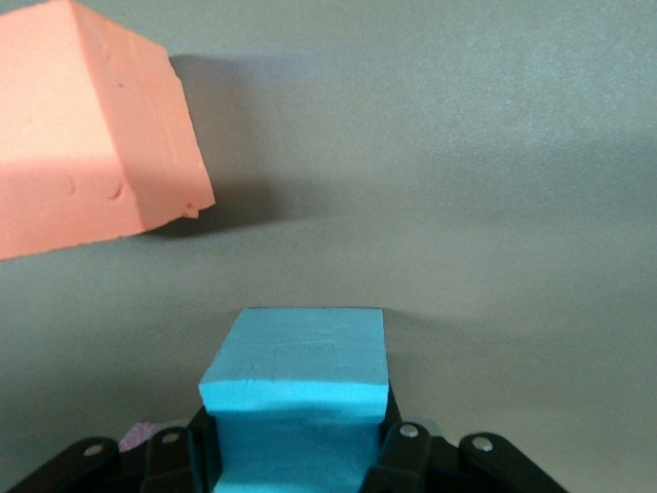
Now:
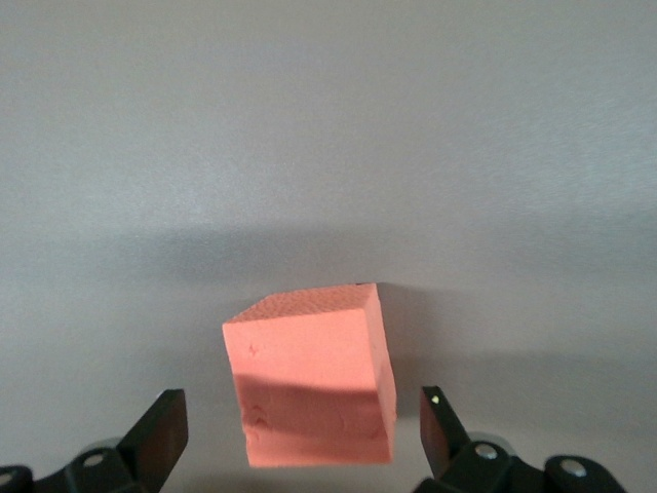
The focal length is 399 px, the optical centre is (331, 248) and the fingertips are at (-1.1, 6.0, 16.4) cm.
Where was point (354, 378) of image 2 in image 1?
[74, 114]
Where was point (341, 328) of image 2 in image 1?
[38, 34]
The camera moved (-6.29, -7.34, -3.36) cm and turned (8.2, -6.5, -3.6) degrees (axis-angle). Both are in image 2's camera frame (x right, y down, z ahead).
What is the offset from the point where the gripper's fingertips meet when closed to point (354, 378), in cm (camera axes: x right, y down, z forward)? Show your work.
In image 1: (74, 114)
Lens distortion: small
Corrected for the turn = (74, 114) rotated by (-8.2, 6.5, 3.6) degrees = (148, 168)
Shift in y = 168 - 378 = -210 px
Pixels from centre = 168 - 248 = -80 px
Depth = (focal length × move down - pixels from centre × move ahead) / shift = (399 × (-7.34) - (-80) × (-3.36)) / (-210) = (-2928.66 - 268.8) / (-210) = -3197.46 / (-210) = 15.2 cm
Right of the camera = (x - centre x) × depth / focal length = (354 - 331) × 15.2 / 399 = 0.9 cm
Down from the camera = (y - centre y) × depth / focal length = (378 - 248) × 15.2 / 399 = 5.0 cm
From the fingertips = (right, down, depth) - fingertips = (0.9, 5.0, 15.2) - (-1.1, 6.0, 16.4) = (2.0, -1.0, -1.2) cm
If I closed now, would that point be between the fingertips? maybe
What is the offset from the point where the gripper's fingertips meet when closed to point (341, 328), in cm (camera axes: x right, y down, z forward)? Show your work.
In image 1: (38, 34)
Lens distortion: small
Corrected for the turn = (38, 34) rotated by (-8.2, 6.5, 3.6) degrees = (128, 100)
Shift in y = 100 - 328 = -228 px
Pixels from centre = 100 - 248 = -148 px
Depth = (focal length × move down - pixels from centre × move ahead) / shift = (399 × (-7.34) - (-148) × (-3.36)) / (-228) = (-2928.66 - 497.28) / (-228) = -3425.94 / (-228) = 15.0 cm
Right of the camera = (x - centre x) × depth / focal length = (341 - 331) × 15.0 / 399 = 0.4 cm
Down from the camera = (y - centre y) × depth / focal length = (328 - 248) × 15.0 / 399 = 3.0 cm
From the fingertips = (right, down, depth) - fingertips = (0.4, 3.0, 15.0) - (-1.1, 6.0, 16.4) = (1.5, -3.0, -1.4) cm
If I closed now, would that point be between the fingertips? no
